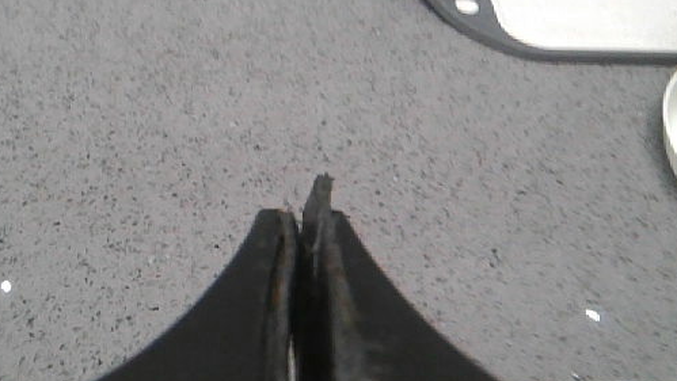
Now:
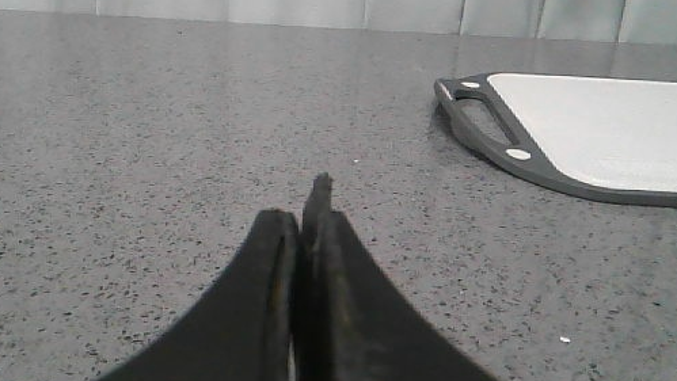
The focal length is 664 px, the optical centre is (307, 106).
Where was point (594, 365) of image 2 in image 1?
[495, 249]
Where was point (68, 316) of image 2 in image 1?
[58, 226]
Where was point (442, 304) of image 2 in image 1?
[378, 193]
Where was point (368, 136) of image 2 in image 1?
out of view
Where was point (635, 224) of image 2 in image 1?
[561, 87]
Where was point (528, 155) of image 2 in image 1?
[475, 6]
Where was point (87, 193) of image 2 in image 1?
[55, 77]
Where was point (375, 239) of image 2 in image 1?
[324, 122]
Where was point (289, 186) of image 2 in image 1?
[246, 58]
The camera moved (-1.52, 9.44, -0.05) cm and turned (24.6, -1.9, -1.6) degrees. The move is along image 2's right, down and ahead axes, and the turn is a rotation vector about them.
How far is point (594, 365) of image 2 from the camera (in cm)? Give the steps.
Match in image 1: (495, 249)
Lens distortion: small
Without the rotation = (495, 249) rotated by (-24.6, 1.9, 1.6) degrees = (555, 614)
Disparity in y = 614 - 365 = 249 px
Pixels from centre = 614 - 106 = 508 px
Depth = (focal length · move down - pixels from centre · move ahead) / disparity = (664 · 9.44 - 508 · (-0.05)) / 249 = (6268.16 - (-25.4)) / 249 = 6293.56 / 249 = 25.3 cm
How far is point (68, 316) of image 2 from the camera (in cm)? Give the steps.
Match in image 1: (58, 226)
Lens distortion: small
Without the rotation = (58, 226) rotated by (-24.6, 1.9, 1.6) degrees = (29, 555)
Disparity in y = 555 - 316 = 239 px
Pixels from centre = 555 - 106 = 449 px
Depth = (focal length · move down - pixels from centre · move ahead) / disparity = (664 · 9.44 - 449 · (-0.05)) / 239 = (6268.16 - (-22.45)) / 239 = 6290.61 / 239 = 26.3 cm
